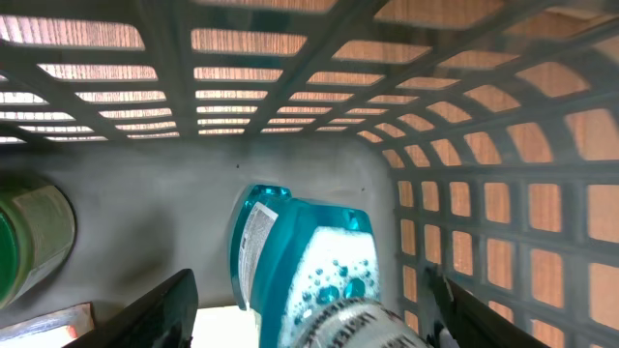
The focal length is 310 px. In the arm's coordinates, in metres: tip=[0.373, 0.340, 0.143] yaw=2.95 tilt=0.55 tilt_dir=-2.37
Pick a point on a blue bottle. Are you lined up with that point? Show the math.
Blue bottle: at (319, 241)
Spot straight below the gripper: (306, 285)
Offset right in the image ≈ 0.005 m
Offset up in the image ≈ 0.013 m
Image right, in the arm's axes = (cos(yaw), sin(yaw)) = (cos(2.95), sin(2.95)) = (-0.982, 0.190)
Image up, in the arm's axes = (-sin(yaw), cos(yaw)) = (-0.190, -0.982)
Move = offset right × image right + offset up × image up = 0.005 × (-0.982, 0.190) + 0.013 × (-0.190, -0.982) = (-0.007, -0.012) m
Target = tip + move = (0.373, 0.340) + (-0.007, -0.012) = (0.366, 0.328) m
Length of the move = √((-0.007)² + (-0.012)²) = 0.014 m
Lined up (within 0.02 m)? 0.014 < 0.02, so yes
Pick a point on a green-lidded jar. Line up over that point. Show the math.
Green-lidded jar: at (37, 220)
Spot straight below the gripper: (306, 285)
Offset right in the image ≈ -0.099 m
Offset up in the image ≈ 0.011 m
Image right, in the arm's axes = (cos(yaw), sin(yaw)) = (cos(2.95), sin(2.95)) = (-0.982, 0.190)
Image up, in the arm's axes = (-sin(yaw), cos(yaw)) = (-0.190, -0.982)
Move = offset right × image right + offset up × image up = -0.099 × (-0.982, 0.190) + 0.011 × (-0.190, -0.982) = (0.095, -0.030) m
Target = tip + move = (0.373, 0.340) + (0.095, -0.030) = (0.468, 0.310) m
Length of the move = √(0.095² + (-0.030)²) = 0.100 m
Already lined up (within 0.02 m)? 0.100 ≥ 0.02, so no
